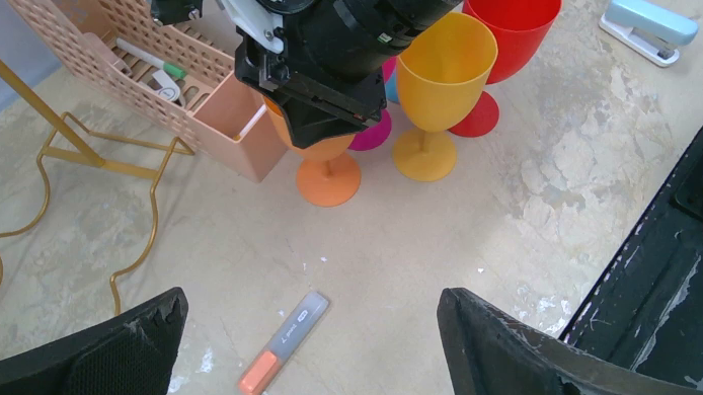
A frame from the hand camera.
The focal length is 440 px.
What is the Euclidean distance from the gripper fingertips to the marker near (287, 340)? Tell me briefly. 11.5 inches.
